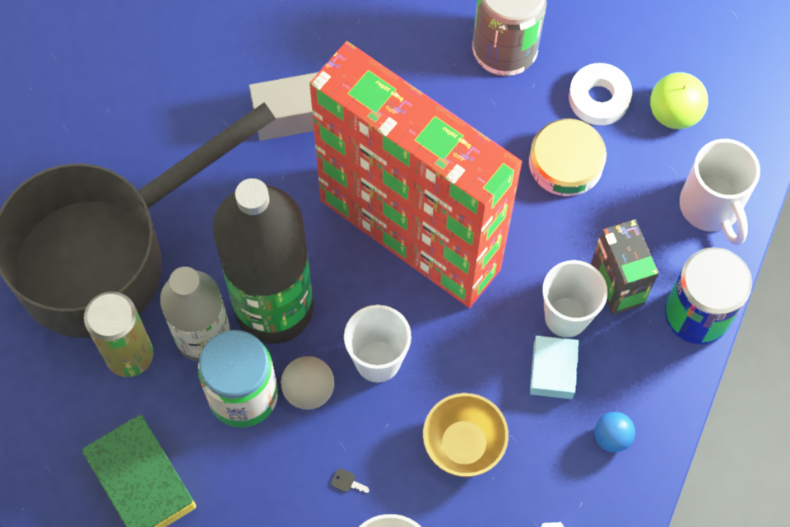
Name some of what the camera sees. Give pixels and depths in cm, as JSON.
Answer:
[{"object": "pot", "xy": [94, 232], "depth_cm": 175.1}, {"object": "box", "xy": [411, 174], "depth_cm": 151.6}]

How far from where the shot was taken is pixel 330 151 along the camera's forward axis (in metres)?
1.619

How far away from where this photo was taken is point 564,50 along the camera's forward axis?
6.049ft

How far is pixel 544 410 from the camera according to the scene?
1.684m

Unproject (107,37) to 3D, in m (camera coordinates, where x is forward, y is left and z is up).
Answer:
(1.846, 0.342, 0.268)

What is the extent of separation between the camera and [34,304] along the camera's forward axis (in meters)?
1.623

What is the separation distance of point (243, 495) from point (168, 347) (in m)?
0.187

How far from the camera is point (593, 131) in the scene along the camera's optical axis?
176.7cm

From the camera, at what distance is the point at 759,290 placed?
8.811 feet

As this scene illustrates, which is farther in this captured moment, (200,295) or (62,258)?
(62,258)

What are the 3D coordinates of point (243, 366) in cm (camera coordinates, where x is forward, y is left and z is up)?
(157.6, 15.4, -10.5)

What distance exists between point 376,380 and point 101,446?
11.81 inches

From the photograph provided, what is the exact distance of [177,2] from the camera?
186.4 cm

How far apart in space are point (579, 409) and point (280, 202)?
1.411ft

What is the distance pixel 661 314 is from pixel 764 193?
7.70 inches

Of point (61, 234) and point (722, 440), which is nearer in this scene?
point (61, 234)

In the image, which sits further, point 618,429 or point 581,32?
point 581,32

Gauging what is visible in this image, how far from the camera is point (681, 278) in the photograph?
5.335 ft
